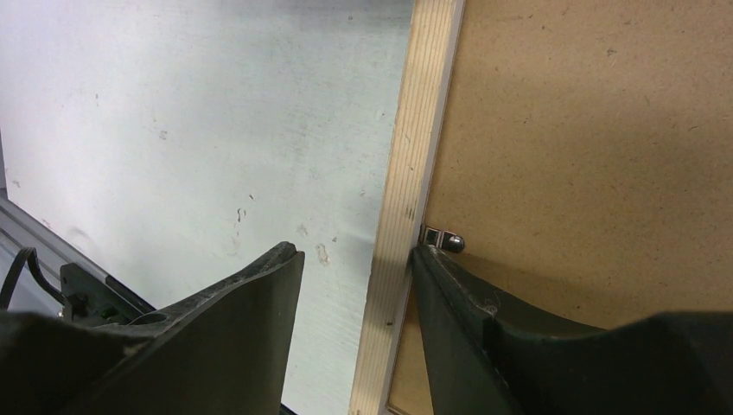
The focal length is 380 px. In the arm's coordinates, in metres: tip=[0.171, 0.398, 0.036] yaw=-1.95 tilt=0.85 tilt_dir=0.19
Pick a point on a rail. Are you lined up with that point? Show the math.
Rail: at (419, 156)
Spot straight below the gripper: (365, 248)
Gap right in the picture ≈ 0.023 m
Gap up in the picture ≈ 0.038 m
Picture right, in the arm's axes = (cos(yaw), sin(yaw)) = (cos(-1.95), sin(-1.95)) = (-0.370, -0.929)
Picture up, in the arm's axes = (-sin(yaw), cos(yaw)) = (0.929, -0.370)
Move = gap right × picture right + gap up × picture up = 0.023 × (-0.370, -0.929) + 0.038 × (0.929, -0.370) = (0.027, -0.035) m
New position = tip + move = (0.171, 0.398) + (0.027, -0.035) = (0.198, 0.363) m
Distance to move = √(0.027² + (-0.035)²) = 0.044 m
Lined up (within 0.02 m)? 0.044 ≥ 0.02, so no
